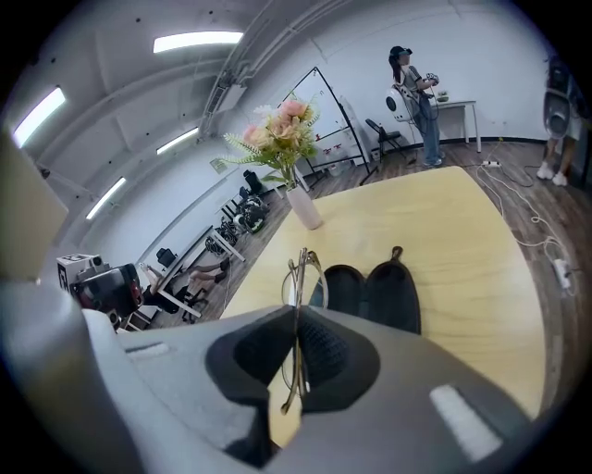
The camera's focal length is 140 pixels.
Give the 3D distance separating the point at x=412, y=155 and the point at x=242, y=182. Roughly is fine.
Straight line: 5.3 m.
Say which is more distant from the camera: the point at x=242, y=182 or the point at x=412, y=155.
The point at x=242, y=182 is deeper.
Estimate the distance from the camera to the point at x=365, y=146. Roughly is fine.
I'd say 2.4 m.
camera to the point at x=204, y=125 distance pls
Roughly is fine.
The depth is 3.1 m.
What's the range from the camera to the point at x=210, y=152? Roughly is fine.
It's 4.1 m away.
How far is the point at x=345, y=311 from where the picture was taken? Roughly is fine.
Close to 0.2 m.
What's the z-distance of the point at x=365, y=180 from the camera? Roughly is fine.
I'd say 2.0 m.
